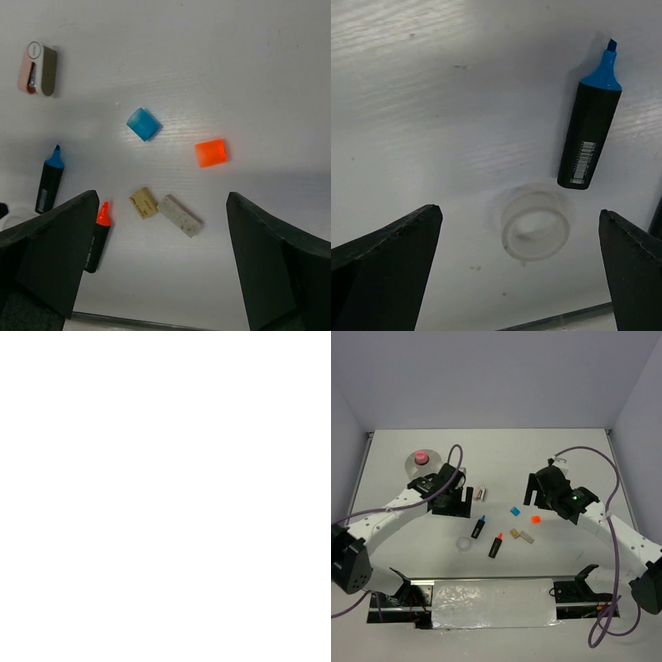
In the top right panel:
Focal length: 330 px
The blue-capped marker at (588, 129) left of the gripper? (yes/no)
No.
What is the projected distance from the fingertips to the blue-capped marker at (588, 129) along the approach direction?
Approximately 7.4 centimetres.
